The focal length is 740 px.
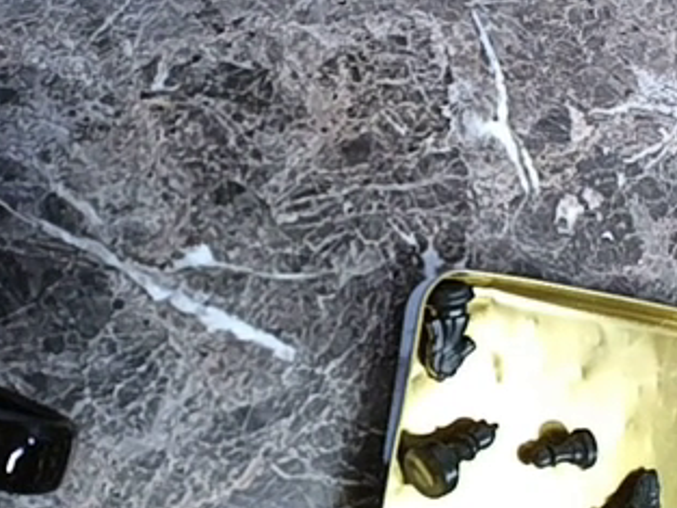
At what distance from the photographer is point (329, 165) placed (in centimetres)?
23.6

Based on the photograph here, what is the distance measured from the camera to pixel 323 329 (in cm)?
22.9

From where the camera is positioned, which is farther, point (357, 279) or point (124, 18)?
point (357, 279)

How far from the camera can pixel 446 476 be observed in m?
0.223

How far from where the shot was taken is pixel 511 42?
27.5 centimetres

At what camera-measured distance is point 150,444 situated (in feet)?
0.667

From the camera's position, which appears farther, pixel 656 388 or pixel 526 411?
pixel 656 388

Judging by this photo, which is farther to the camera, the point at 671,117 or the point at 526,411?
the point at 671,117

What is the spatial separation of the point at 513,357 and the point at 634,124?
0.390 ft

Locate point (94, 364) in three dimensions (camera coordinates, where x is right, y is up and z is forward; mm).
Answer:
(-68, -31, 199)

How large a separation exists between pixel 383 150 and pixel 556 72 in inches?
3.56

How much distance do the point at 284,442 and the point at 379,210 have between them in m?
0.079

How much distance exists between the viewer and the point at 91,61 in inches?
8.14

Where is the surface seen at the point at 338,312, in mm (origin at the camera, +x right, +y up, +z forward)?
(0, -18, 232)

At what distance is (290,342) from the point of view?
8.83 inches

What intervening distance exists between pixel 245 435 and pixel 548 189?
0.472 ft

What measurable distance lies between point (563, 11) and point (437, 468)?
18.8cm

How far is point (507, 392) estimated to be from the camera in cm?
25.5

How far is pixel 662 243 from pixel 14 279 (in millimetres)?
253

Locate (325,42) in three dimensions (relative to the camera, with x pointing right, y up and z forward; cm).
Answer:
(-0.3, 7.0, 24.0)

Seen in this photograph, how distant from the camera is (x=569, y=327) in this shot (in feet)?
0.884

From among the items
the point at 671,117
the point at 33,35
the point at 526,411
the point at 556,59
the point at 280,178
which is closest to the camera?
the point at 33,35

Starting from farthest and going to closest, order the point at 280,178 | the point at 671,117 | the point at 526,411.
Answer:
the point at 671,117 → the point at 526,411 → the point at 280,178
